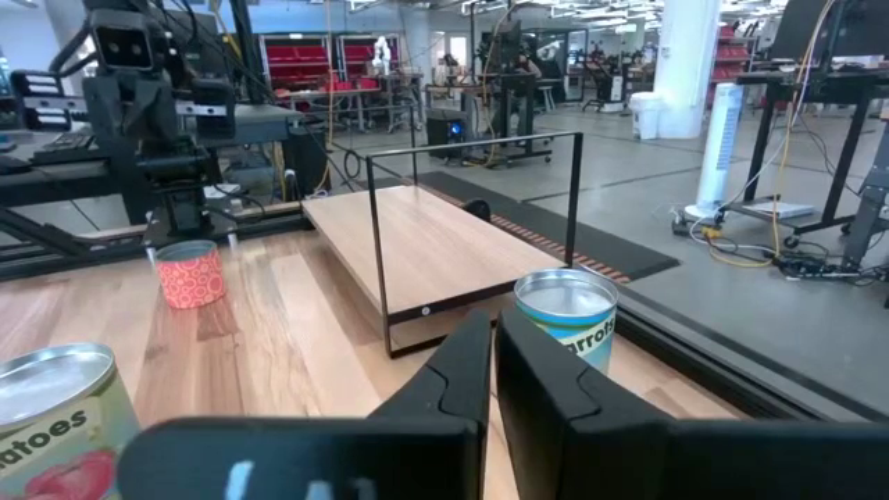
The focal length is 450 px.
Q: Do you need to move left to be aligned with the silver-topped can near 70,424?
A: Yes
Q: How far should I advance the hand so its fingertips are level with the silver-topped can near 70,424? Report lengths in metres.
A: 0.079 metres
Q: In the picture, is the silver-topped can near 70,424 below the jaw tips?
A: Yes
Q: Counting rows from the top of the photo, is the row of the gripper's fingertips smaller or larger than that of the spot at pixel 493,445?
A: Smaller
